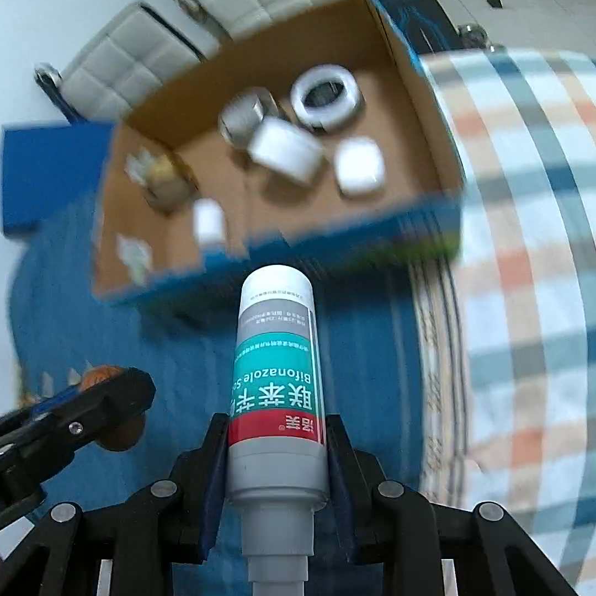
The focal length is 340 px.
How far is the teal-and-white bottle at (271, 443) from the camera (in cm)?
10.8
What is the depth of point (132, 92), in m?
0.615
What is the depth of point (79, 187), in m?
0.556
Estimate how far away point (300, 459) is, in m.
0.095
